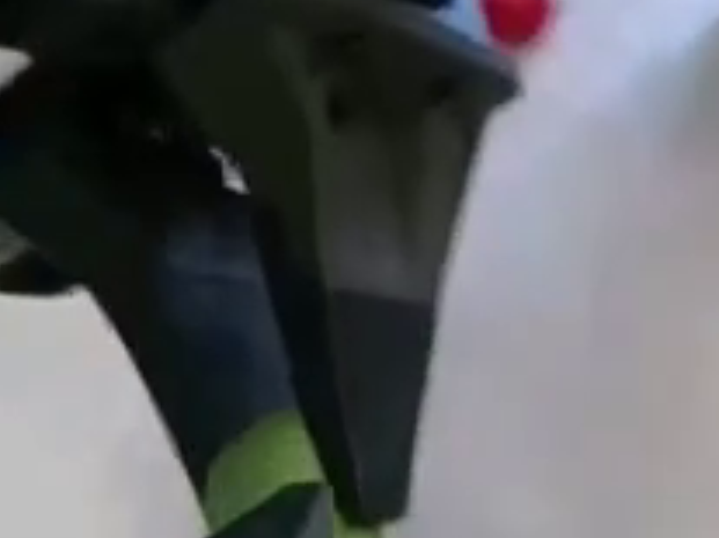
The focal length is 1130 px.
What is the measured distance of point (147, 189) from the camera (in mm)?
195

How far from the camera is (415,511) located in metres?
0.316

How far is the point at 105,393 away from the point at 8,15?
0.178 meters

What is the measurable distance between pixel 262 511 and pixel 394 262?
8.0 cm

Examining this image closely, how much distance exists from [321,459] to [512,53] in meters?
0.326

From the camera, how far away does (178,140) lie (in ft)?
0.684

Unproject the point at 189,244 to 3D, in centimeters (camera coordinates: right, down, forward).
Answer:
(-2.8, -0.4, 19.4)

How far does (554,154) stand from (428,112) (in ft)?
0.818

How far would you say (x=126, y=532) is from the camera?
316 mm

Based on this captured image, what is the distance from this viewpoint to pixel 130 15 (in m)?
0.185

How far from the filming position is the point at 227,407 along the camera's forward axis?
17.8 cm

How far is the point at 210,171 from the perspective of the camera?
8.27 inches

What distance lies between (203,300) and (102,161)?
0.092 ft

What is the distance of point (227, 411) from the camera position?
0.584 feet

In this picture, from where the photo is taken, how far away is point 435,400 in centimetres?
34.3

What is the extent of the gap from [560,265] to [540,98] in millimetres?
89

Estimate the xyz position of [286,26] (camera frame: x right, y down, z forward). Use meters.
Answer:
(-0.009, -0.033, 0.156)

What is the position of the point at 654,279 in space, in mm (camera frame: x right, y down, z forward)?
(101, 4, 373)
